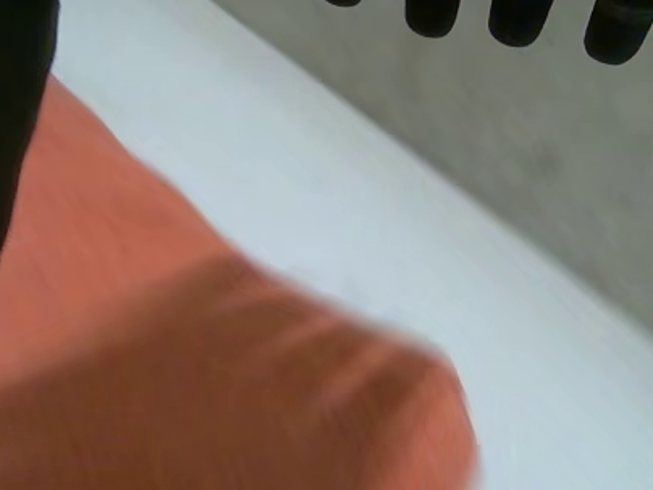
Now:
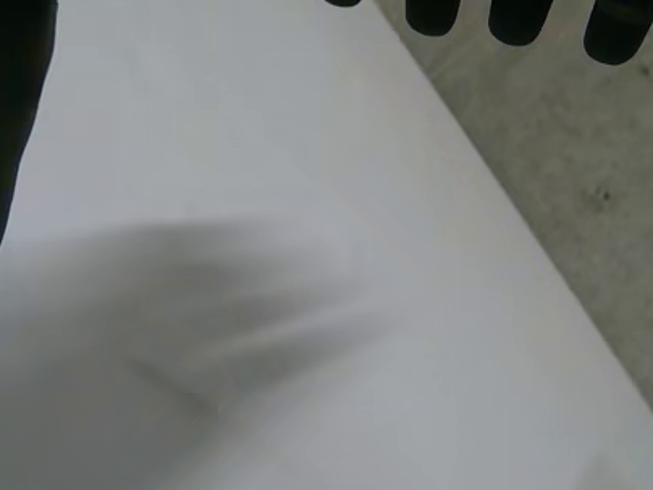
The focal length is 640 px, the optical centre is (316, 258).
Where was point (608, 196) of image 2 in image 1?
[549, 155]
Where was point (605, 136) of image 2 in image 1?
[527, 100]
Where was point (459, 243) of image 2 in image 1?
[432, 240]
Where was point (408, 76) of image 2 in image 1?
[325, 102]
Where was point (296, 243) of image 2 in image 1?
[286, 284]
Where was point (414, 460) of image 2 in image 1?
[477, 460]
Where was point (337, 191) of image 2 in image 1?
[304, 224]
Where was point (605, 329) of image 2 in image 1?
[589, 279]
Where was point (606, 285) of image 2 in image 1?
[576, 238]
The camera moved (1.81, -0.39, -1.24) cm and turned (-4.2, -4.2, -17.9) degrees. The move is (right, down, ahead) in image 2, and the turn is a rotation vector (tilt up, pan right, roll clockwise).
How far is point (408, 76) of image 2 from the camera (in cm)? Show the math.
Match in image 1: (325, 102)
Lens distortion: small
Corrected for the turn = (325, 102) rotated by (4.2, 4.2, 17.9) degrees = (428, 69)
Parallax in x = 428 − 408 = 20 px
Pixels from centre = 428 − 316 = 112 px
Depth = (focal length × move right − pixels from centre × move ahead) ÷ parallax = (640 × 1.81 − 112 × (-1.24)) ÷ 20 = (1158.4 − (-138.88)) ÷ 20 = 1297.28 ÷ 20 = 64.9 cm
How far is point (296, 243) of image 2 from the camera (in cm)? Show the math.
Match in image 1: (286, 284)
Lens distortion: small
Corrected for the turn = (286, 284) rotated by (4.2, 4.2, 17.9) degrees = (333, 235)
Parallax in x = 333 − 296 = 37 px
Pixels from centre = 333 − 316 = 17 px
Depth = (focal length × move right − pixels from centre × move ahead) ÷ parallax = (640 × 1.81 − 17 × (-1.24)) ÷ 37 = (1158.4 − (-21.08)) ÷ 37 = 1179.48 ÷ 37 = 31.9 cm
